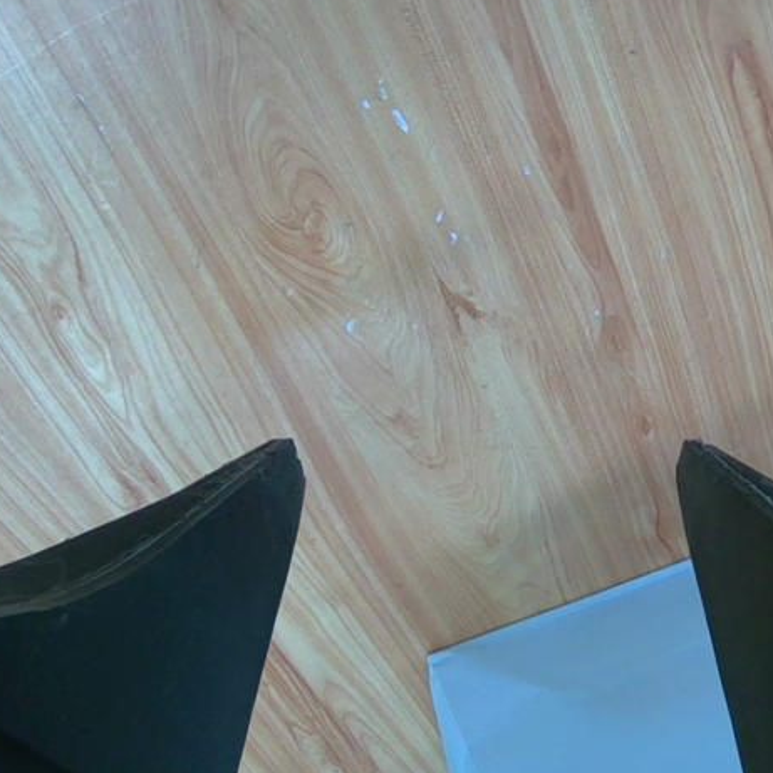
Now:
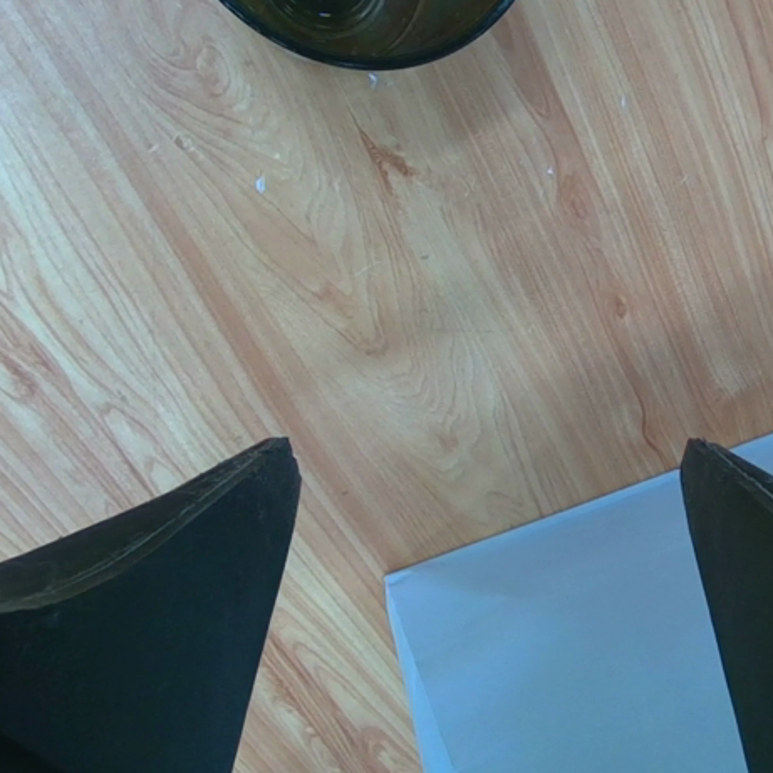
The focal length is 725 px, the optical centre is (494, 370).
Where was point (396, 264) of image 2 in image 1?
[460, 391]
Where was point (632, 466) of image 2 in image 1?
[645, 559]
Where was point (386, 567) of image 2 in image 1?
[429, 648]
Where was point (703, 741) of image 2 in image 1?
out of view
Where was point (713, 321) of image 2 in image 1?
[723, 436]
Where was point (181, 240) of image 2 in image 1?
[279, 373]
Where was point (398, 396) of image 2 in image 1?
[451, 503]
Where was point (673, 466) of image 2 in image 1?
[679, 558]
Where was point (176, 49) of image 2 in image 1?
[289, 213]
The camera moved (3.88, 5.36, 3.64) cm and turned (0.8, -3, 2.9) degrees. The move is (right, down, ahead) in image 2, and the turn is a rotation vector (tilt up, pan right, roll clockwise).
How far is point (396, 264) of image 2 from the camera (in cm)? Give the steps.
Same point in image 1: (460, 391)
Lens distortion: small
With the camera's turn undone = (460, 391) rotated by (-0.8, 3, -2.9) degrees = (499, 402)
Disparity in y = 402 - 264 = 138 px
Pixels from centre = 402 - 370 = 32 px
Depth = (focal length * move down - pixels from centre * move ahead) / disparity = (725 * 5.36 - 32 * 3.64) / 138 = (3886 - 116.48) / 138 = 3769.52 / 138 = 27.3 cm
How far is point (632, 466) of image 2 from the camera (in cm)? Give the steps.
Same point in image 1: (645, 559)
Lens distortion: small
With the camera's turn undone = (645, 559) rotated by (-0.8, 3, -2.9) degrees = (696, 563)
Disparity in y = 563 - 466 = 97 px
Pixels from centre = 563 - 370 = 193 px
Depth = (focal length * move down - pixels from centre * move ahead) / disparity = (725 * 5.36 - 193 * 3.64) / 97 = (3886 - 702.52) / 97 = 3183.48 / 97 = 32.8 cm
